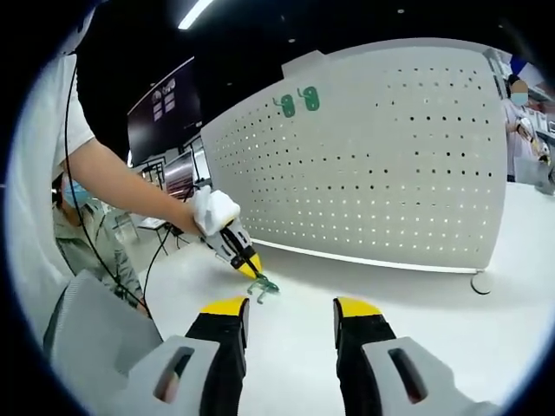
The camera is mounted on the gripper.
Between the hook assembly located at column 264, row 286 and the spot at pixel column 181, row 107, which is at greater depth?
Between the hook assembly located at column 264, row 286 and the spot at pixel column 181, row 107, the object deeper in the scene is the spot at pixel column 181, row 107.
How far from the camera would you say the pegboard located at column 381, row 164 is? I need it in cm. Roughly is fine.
The depth of the pegboard located at column 381, row 164 is 25 cm.
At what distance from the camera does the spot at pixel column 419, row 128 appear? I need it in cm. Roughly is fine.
In camera coordinates, the spot at pixel column 419, row 128 has a depth of 19 cm.
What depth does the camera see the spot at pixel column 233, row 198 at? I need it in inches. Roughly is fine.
The estimated depth of the spot at pixel column 233, row 198 from the camera is 20 in.
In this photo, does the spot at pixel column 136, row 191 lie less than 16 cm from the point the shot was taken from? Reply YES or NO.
NO.
